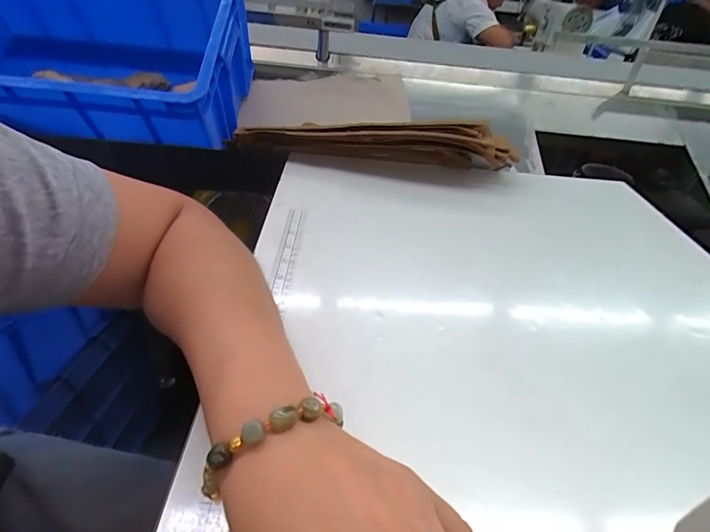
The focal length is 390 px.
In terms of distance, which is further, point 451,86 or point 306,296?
point 451,86

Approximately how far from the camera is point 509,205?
505mm

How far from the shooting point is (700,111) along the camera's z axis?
90.4 cm

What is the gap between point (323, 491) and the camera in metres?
0.16

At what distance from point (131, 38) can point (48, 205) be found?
0.75 meters

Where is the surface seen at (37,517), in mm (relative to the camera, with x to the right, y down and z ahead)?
(-227, 181, 278)

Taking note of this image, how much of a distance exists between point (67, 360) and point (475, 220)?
2.243ft

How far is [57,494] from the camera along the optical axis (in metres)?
0.30

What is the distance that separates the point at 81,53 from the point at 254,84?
0.35m

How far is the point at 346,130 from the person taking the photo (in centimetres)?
52.9

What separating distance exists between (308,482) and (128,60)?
36.66 inches

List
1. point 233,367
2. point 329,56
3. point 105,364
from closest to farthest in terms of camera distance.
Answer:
point 233,367
point 105,364
point 329,56

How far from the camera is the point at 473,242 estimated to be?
506 mm

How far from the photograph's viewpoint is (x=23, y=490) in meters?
0.29

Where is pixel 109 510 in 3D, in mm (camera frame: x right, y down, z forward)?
(-180, 180, 285)

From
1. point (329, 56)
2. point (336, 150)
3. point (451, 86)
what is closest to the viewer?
point (336, 150)

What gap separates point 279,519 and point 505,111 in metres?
0.95

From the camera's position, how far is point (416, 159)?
1.915 ft

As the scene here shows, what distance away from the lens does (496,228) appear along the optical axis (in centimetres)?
49.6

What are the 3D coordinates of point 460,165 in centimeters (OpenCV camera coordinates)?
(15.9, -15.2, 58.6)

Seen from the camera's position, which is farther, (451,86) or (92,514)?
(451,86)

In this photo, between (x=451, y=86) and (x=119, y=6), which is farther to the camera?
(x=451, y=86)

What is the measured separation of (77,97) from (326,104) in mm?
451
